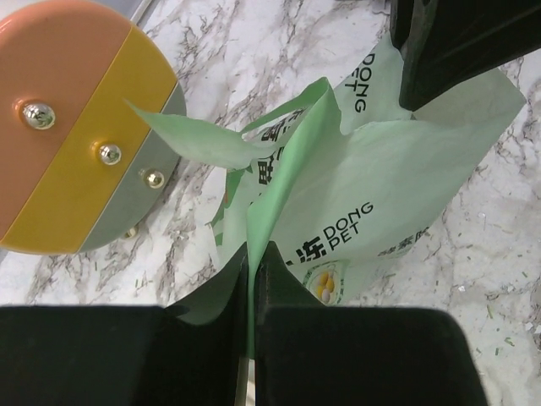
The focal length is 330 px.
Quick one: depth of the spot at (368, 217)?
183 mm from the camera.
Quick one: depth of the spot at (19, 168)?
255 mm from the camera.
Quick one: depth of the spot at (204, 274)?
410 mm from the camera.
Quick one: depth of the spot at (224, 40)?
478 mm from the camera.
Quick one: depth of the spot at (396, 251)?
208 mm from the camera.
